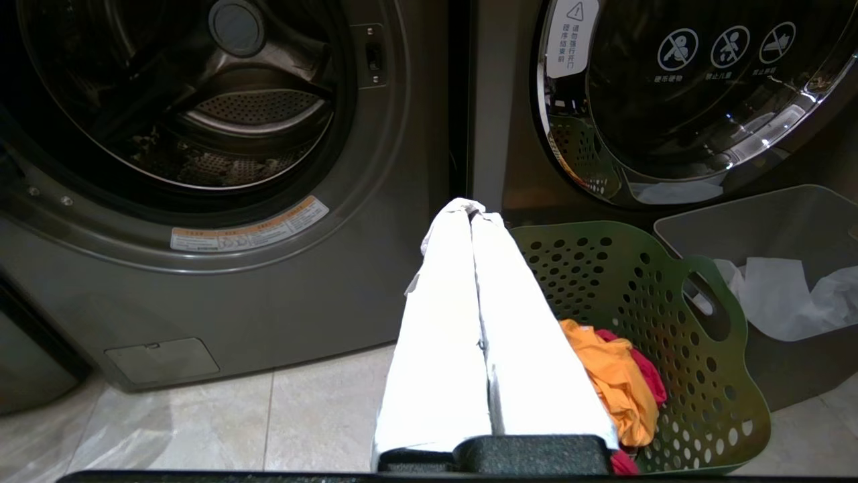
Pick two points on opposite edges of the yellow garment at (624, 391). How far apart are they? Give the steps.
Real span ≈ 18.1 cm
Edges: (591, 327), (650, 441)
Span in the image = sqrt((650 - 591)^2 + (441 - 327)^2) = 128 px
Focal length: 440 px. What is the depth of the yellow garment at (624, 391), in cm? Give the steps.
Depth = focal length * real span / span in the image = 440 * 18.1 / 128 = 62.2 cm
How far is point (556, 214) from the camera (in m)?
0.737
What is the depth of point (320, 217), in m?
0.690
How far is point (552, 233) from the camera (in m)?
0.717
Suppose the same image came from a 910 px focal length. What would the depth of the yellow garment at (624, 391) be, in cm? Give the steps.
Depth = focal length * real span / span in the image = 910 * 18.1 / 128 = 128.7 cm
